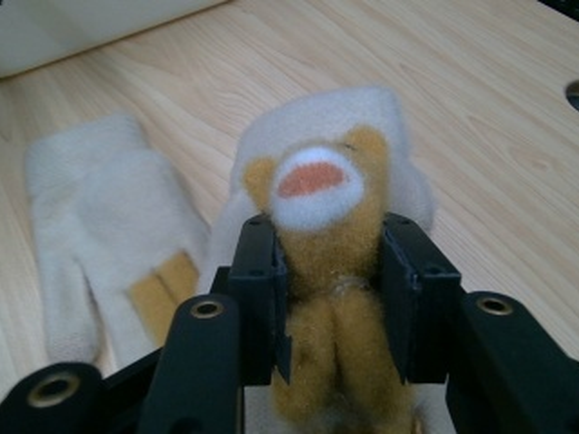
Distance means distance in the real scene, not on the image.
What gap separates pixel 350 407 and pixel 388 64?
1.021 feet

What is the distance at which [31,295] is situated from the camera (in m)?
0.22

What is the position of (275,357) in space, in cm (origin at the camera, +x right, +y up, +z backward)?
(-0.3, -2.8, -7.8)

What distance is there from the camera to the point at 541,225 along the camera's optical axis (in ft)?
0.82

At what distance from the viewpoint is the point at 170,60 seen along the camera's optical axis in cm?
33.5

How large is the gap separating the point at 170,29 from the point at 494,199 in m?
0.31

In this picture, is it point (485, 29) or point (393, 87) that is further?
point (485, 29)

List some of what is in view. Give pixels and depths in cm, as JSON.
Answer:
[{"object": "held glove", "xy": [335, 194], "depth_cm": 8.3}]

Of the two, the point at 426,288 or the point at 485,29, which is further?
the point at 485,29

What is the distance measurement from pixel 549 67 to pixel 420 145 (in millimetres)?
156

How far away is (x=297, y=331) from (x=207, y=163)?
0.21 metres

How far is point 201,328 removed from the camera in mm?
62

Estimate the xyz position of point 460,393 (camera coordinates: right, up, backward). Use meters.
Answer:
(0.030, -0.031, -0.069)

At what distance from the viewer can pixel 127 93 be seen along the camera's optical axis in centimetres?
31.3

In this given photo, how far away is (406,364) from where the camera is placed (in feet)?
0.25

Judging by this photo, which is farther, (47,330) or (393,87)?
(393,87)

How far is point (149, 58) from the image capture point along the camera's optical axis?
33.6 cm

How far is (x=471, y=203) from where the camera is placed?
25.8 centimetres
